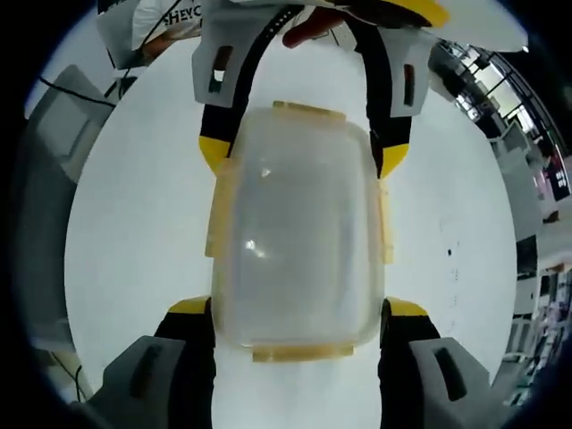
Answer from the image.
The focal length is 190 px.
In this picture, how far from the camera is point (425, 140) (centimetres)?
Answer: The depth is 27.1cm.
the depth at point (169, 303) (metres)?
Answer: Looks like 0.142m.
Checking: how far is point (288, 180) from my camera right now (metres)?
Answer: 0.163m or so.
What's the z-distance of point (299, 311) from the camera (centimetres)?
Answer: The depth is 13.7cm.
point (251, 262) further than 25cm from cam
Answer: No
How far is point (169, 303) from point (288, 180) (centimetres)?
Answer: Around 16.5cm.
